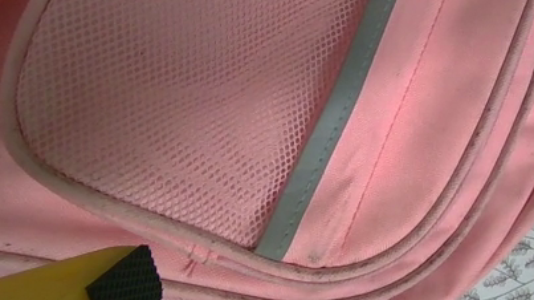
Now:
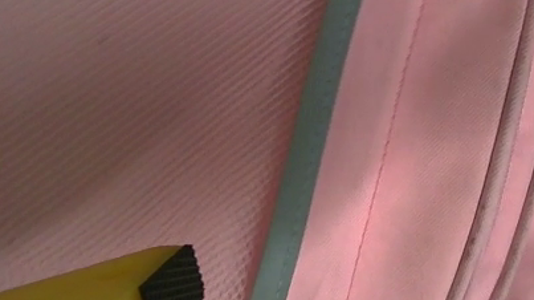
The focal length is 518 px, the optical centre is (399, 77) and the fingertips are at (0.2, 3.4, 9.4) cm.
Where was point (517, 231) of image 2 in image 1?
[501, 153]
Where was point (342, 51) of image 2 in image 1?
out of view
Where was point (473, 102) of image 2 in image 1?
[491, 32]
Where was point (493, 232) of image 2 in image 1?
[488, 141]
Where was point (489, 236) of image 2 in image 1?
[487, 140]
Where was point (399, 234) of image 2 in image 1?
[423, 119]
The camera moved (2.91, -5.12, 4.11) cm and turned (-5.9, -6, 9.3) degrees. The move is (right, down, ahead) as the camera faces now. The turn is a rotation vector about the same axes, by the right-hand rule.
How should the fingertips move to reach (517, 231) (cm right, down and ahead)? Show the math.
In image 1: (501, 153)
Lens distortion: small
With the camera's turn undone = (501, 153) rotated by (5.9, 6, -9.3) degrees = (564, 78)
Parallax in y = 78 - 231 = -153 px
Pixels from centre = 78 - 77 = 1 px
Depth = (focal length * move down - pixels from centre * move ahead) / parallax = (518 * (-5.12) - 1 * 4.11) / (-153) = (-2652.16 - 4.11) / (-153) = -2656.27 / (-153) = 17.4 cm
Right of the camera = (x - centre x) * depth / focal length = (517 - 399) * 17.4 / 518 = 4.0 cm
Down from the camera = (y - centre y) * depth / focal length = (231 - 77) * 17.4 / 518 = 5.2 cm
From the fingertips = (right, down, depth) - fingertips = (4.0, 5.2, 17.4) - (0.2, 3.4, 9.4) = (3.8, 1.8, 8.0) cm
Between the fingers? no
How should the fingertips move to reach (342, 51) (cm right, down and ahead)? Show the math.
In image 1: out of view, so can't triangulate
Depth ≈ 14.3 cm
Right of the camera = (x - centre x) * depth / focal length = (342 - 399) * 14.3 / 518 = -1.6 cm
Down from the camera = (y - centre y) * depth / focal length = (51 - 77) * 14.3 / 518 = -0.7 cm
From the fingertips = (right, down, depth) - fingertips = (-1.6, -0.7, 14.3) - (0.2, 3.4, 9.4) = (-1.8, -4.1, 4.9) cm
Between the fingers? no
